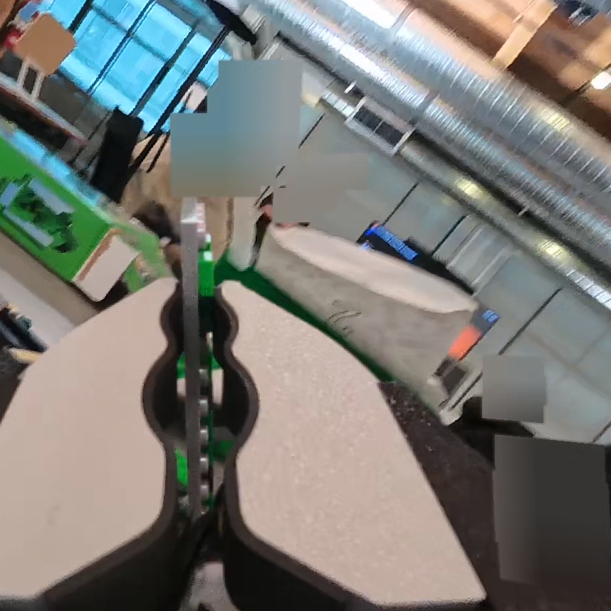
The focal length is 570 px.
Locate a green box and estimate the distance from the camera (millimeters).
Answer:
(4, 184), 539 millimeters

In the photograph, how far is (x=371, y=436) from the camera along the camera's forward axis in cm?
8.8

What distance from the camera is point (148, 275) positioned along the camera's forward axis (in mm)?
635

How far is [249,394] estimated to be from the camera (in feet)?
0.30

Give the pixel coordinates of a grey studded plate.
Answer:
(191, 354)

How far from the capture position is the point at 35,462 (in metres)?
0.07

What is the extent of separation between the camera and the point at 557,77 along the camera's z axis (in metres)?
5.21

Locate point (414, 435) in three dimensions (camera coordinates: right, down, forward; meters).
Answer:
(0.015, 0.020, 0.089)

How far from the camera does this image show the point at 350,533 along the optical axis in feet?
0.23

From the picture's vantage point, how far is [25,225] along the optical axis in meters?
0.54

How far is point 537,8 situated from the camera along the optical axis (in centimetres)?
409.9
